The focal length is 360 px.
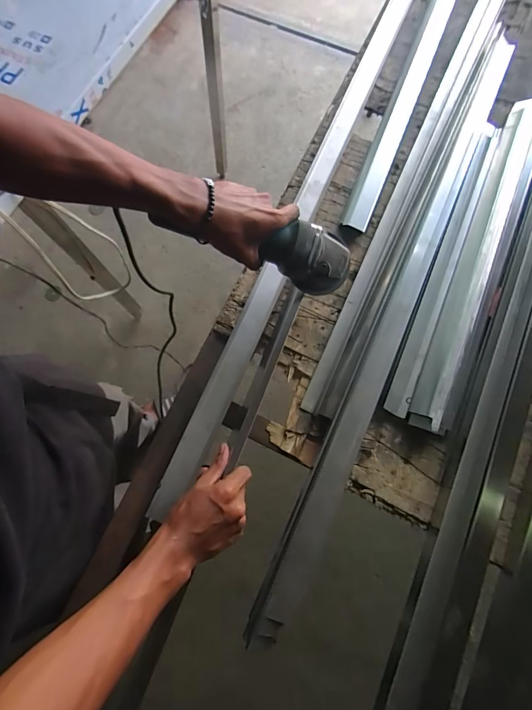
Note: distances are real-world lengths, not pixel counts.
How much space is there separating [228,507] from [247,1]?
238.8cm

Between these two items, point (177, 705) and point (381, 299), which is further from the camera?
point (177, 705)

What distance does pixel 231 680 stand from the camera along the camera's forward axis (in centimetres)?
120.3

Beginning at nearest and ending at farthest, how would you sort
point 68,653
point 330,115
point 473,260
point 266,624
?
point 68,653 → point 266,624 → point 473,260 → point 330,115

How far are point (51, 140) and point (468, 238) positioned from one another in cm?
59.6

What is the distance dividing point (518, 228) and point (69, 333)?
4.593 feet

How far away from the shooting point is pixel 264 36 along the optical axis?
1647mm

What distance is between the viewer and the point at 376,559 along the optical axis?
124.7 cm

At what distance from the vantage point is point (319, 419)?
541 millimetres

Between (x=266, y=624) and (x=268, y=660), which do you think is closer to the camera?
(x=266, y=624)

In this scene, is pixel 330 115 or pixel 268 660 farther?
pixel 268 660

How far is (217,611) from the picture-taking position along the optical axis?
131.5cm

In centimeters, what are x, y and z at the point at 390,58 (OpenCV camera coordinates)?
(24.2, -58.5, 65.9)

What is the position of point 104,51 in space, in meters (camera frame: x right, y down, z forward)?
(-0.303, -0.568, 0.593)

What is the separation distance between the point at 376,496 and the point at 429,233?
1.352 ft

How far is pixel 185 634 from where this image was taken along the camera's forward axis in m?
1.27

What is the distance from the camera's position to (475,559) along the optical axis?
51.5cm

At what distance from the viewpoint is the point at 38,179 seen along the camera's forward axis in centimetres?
31.0

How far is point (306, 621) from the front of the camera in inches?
50.82

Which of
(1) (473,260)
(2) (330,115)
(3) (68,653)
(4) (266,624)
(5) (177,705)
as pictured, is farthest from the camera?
(5) (177,705)

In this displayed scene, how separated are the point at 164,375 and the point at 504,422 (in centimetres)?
102.1

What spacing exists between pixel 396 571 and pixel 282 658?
1.460 ft

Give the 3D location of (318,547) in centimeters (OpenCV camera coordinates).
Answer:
(17.8, 66.4, 138.5)
